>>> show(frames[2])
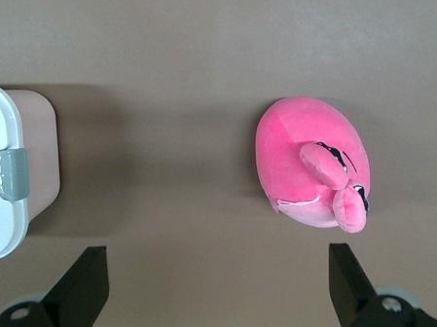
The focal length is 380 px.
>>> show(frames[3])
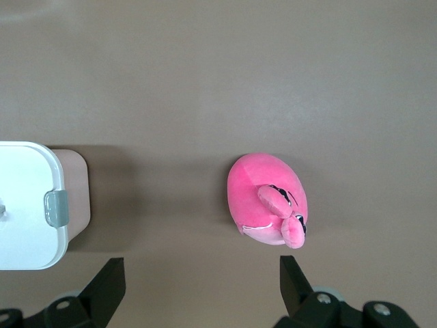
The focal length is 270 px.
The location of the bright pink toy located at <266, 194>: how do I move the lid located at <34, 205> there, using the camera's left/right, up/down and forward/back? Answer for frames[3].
Right: 0.40 m, up: 0.03 m, back: 0.05 m
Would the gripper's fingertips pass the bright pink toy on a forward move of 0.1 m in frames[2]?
Nope
